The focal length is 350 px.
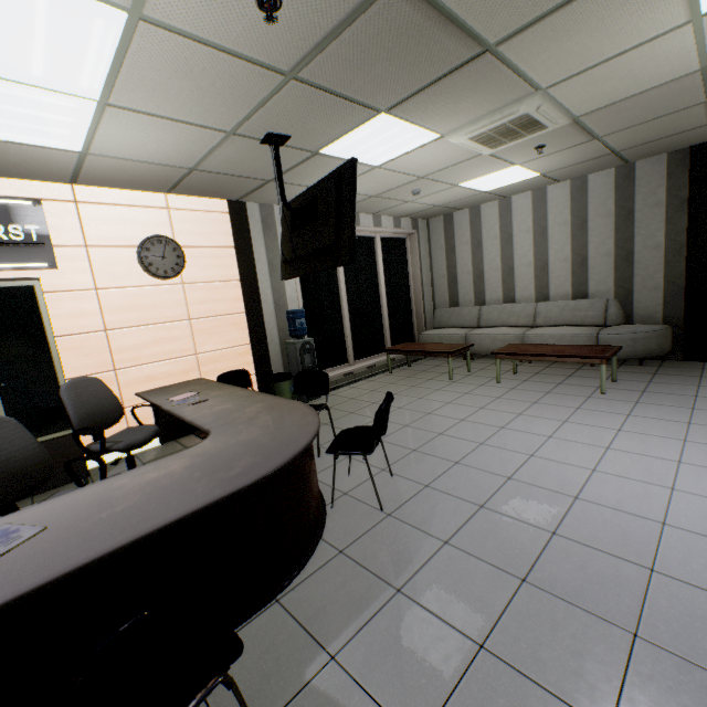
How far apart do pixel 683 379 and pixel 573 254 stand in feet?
9.30

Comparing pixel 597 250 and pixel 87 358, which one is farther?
pixel 597 250

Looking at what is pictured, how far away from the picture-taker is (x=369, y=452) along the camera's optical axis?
109 inches

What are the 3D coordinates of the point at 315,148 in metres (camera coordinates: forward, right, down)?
(3.83, -0.41, -2.22)

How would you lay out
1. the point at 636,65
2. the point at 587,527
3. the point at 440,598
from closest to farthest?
1. the point at 440,598
2. the point at 587,527
3. the point at 636,65

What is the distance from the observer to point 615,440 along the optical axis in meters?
3.47

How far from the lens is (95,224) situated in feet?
13.9

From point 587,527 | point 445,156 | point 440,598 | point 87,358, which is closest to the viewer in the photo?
point 440,598

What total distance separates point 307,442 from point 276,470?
14.0 inches

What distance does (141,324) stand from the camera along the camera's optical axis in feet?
15.1

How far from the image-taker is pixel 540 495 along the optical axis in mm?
2746

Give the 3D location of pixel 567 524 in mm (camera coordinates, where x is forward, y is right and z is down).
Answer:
(2402, 1453, 1160)

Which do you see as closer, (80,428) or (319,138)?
(80,428)

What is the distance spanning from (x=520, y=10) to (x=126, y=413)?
213 inches

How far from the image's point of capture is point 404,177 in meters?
5.18

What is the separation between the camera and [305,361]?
19.3ft

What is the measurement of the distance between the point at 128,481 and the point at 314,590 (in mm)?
1268

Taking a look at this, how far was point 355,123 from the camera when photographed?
336cm

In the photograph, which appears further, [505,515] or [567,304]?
[567,304]

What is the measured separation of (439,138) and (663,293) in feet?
15.7

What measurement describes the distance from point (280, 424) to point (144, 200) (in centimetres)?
378

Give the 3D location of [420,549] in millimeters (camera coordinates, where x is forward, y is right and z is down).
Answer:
(2328, 440, 1291)

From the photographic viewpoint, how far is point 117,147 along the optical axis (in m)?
3.29
